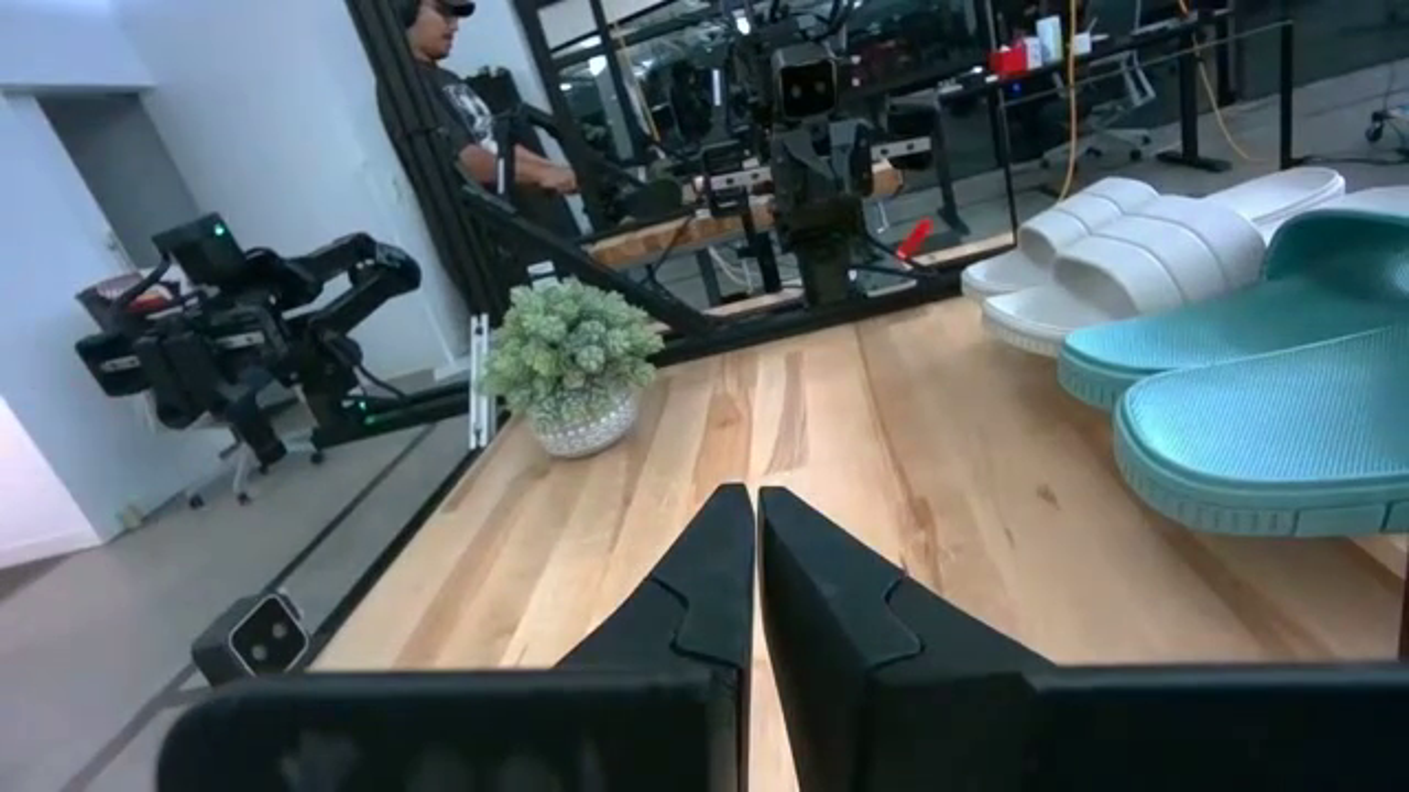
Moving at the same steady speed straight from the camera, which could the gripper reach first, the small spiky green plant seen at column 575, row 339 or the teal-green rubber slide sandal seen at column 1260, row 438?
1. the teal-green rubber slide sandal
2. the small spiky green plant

1. the teal-green rubber slide sandal

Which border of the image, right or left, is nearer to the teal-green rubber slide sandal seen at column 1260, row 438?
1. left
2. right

2. right

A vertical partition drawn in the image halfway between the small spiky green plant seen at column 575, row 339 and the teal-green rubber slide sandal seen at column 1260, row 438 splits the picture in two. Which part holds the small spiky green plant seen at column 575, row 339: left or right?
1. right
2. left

2. left

